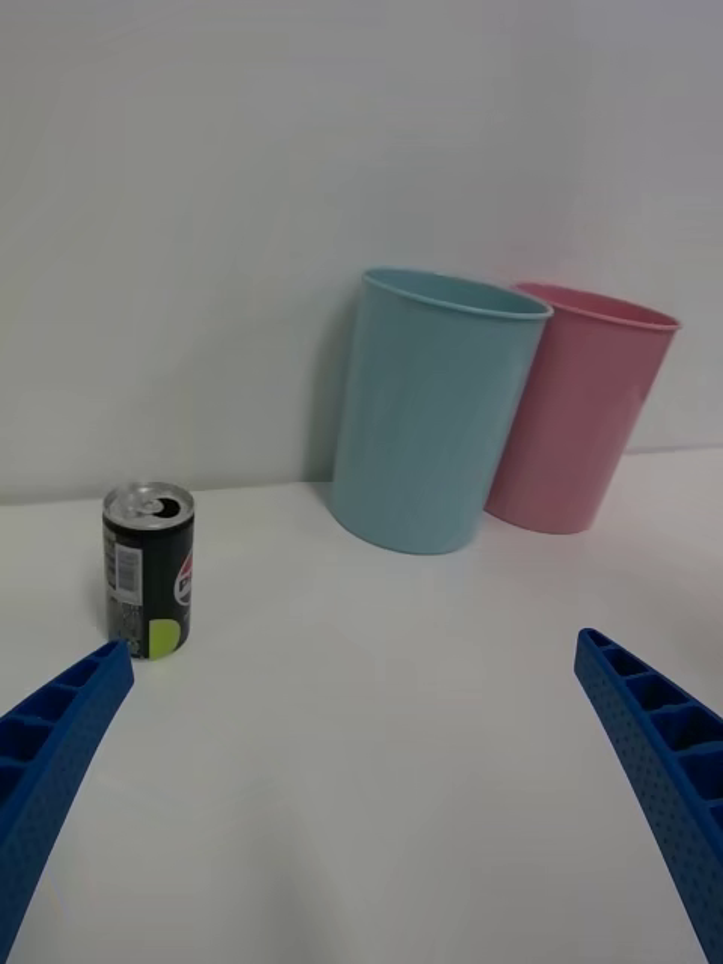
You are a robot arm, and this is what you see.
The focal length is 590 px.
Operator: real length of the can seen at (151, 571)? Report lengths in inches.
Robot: 4 inches
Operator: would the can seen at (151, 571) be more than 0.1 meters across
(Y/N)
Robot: N
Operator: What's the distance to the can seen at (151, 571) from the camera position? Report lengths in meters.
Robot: 0.34 meters
